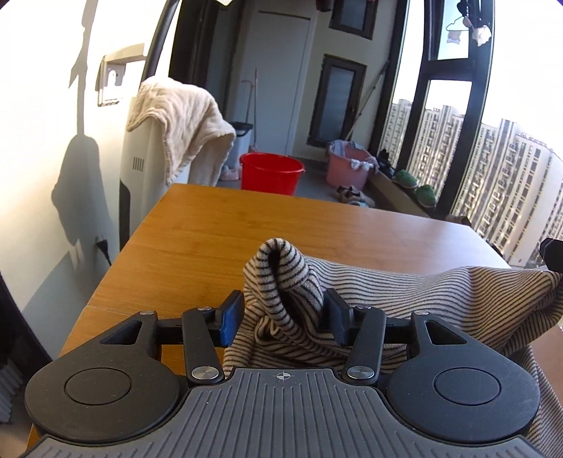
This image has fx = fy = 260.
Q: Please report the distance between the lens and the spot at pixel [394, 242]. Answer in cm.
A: 34.4
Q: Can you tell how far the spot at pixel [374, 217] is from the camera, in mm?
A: 404
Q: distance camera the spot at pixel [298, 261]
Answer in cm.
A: 12.6
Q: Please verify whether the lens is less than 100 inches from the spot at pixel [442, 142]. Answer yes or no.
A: yes
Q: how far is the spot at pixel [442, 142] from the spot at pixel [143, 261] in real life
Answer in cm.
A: 182.2
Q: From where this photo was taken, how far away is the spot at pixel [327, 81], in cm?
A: 221.7
